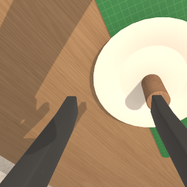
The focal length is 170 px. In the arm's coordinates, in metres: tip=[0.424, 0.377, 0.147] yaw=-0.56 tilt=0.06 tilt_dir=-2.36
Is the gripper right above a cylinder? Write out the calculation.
Cylinder: at (154, 88)
Spot straight below the gripper: (114, 47)
Gap right in the picture ≈ 0.062 m
Gap up in the picture ≈ -0.053 m
Picture right, in the arm's axes = (cos(yaw), sin(yaw)) = (cos(-0.56), sin(-0.56)) = (0.847, -0.531)
Picture up, in the arm's axes = (-sin(yaw), cos(yaw)) = (0.531, 0.847)
Move = gap right * picture right + gap up * picture up = 0.062 * (0.847, -0.531) + (-0.053) * (0.531, 0.847) = (0.024, -0.078) m
New position = tip + move = (0.424, 0.377) + (0.024, -0.078) = (0.448, 0.299) m
Distance to move = sqrt(0.024^2 + (-0.078)^2) = 0.082 m
Lined up (within 0.02 m)? 0.082 >= 0.02, so no
